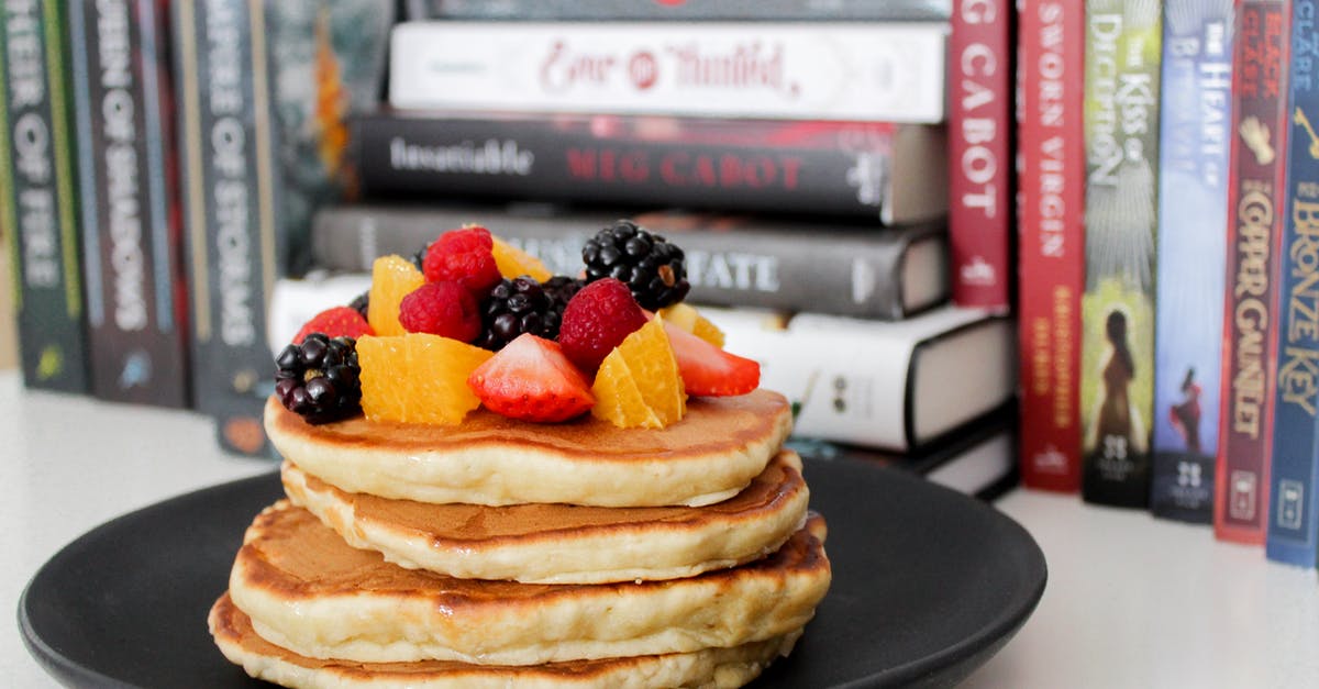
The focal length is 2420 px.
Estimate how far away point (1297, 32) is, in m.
0.633
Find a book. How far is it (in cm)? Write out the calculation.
Location: (701, 241)
Edges: (317, 219), (944, 273)
Size in pixels = sqrt((944 - 317)**2 + (273 - 219)**2) = 629 px
Physical size ~ 19.2 cm
Depth = focal length * physical size / size in pixels = 2420 * 19.2 / 629 = 73.9 cm
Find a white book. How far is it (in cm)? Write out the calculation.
Location: (674, 69)
Edges: (394, 65), (943, 73)
Size in pixels = sqrt((943 - 394)**2 + (73 - 65)**2) = 549 px
Physical size ~ 17.3 cm
Depth = focal length * physical size / size in pixels = 2420 * 17.3 / 549 = 76.3 cm
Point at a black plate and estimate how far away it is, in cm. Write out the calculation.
Location: (857, 634)
Edges: (26, 595), (1040, 578)
Size in pixels = sqrt((1040 - 26)**2 + (595 - 578)**2) = 1014 px
Physical size ~ 24.8 cm
Depth = focal length * physical size / size in pixels = 2420 * 24.8 / 1014 = 59.2 cm
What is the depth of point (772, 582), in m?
0.538
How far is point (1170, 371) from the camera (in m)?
0.694
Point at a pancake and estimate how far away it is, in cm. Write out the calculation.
Location: (503, 617)
Edges: (230, 590), (810, 611)
Size in pixels = sqrt((810 - 230)**2 + (611 - 590)**2) = 580 px
Physical size ~ 12.7 cm
Depth = focal length * physical size / size in pixels = 2420 * 12.7 / 580 = 53.0 cm
